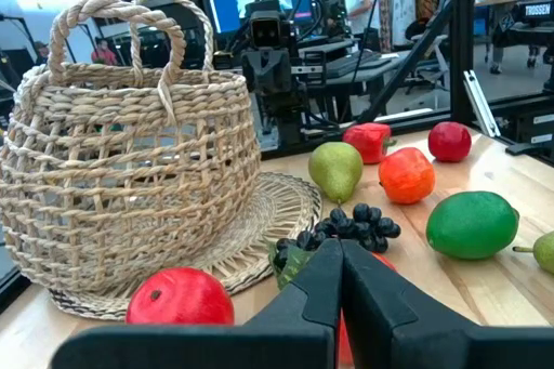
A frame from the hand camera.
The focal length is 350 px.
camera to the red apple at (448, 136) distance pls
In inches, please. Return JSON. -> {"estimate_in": 21.5}
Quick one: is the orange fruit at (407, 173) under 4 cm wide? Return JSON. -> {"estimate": false}
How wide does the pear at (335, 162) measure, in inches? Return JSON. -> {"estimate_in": 3.1}
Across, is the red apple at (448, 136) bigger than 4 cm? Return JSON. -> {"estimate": true}
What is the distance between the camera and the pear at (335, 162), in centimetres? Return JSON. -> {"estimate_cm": 49.6}
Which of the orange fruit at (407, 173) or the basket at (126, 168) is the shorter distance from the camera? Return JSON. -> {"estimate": "basket"}
